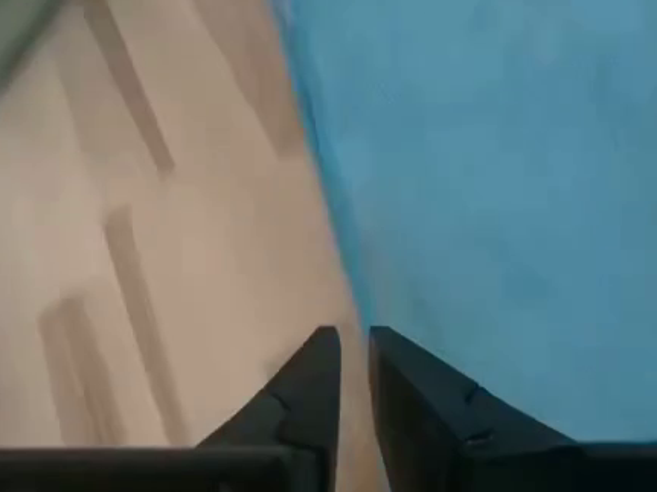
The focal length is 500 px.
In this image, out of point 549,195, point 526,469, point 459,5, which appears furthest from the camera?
point 459,5

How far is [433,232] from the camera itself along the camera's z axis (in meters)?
0.176

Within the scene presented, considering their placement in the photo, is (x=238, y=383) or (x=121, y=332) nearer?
(x=238, y=383)

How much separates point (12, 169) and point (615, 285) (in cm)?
28.2

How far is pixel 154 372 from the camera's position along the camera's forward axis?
0.187m

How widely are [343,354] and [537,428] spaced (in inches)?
4.23

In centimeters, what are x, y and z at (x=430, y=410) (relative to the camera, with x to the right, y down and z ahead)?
(1.4, 2.3, 7.0)

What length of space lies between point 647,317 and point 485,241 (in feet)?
0.167

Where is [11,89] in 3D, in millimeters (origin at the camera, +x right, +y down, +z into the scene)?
(-189, -94, 286)

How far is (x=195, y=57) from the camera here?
0.247 m

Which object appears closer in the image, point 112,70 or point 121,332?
point 121,332

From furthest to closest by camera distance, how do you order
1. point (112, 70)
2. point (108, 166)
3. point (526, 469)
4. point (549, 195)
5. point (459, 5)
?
1. point (112, 70)
2. point (108, 166)
3. point (459, 5)
4. point (549, 195)
5. point (526, 469)

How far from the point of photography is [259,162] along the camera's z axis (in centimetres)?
21.0

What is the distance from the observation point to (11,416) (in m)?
0.199

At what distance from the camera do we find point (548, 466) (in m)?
0.043

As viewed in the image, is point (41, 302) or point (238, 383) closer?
point (238, 383)

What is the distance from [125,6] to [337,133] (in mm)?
170

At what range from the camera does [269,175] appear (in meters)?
0.206

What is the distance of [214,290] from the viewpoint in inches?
7.60

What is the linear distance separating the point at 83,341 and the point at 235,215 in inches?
3.31

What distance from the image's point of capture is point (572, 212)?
164mm

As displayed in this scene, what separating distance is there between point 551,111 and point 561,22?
40 mm

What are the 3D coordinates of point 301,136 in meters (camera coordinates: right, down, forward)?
(-0.012, -0.046, 0.209)
